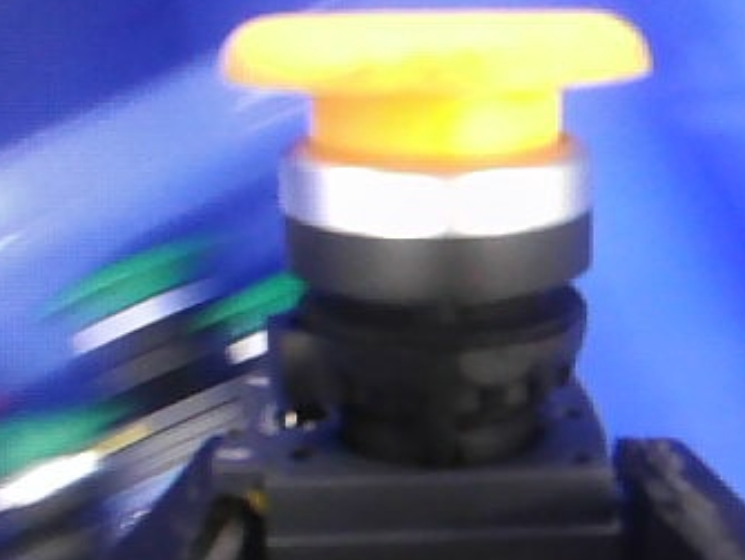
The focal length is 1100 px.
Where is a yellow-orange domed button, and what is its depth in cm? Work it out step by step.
Pixel: (444, 90)
Endpoints: (437, 12), (437, 168)
Size in the image = 168 - 12 = 156 px
Actual size ≈ 1.3 cm
Distance from the camera = focal length * actual size / size in the image = 1100 * 1.3 / 156 = 9.2 cm
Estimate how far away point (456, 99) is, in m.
0.095
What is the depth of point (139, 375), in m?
0.282
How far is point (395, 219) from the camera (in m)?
0.096
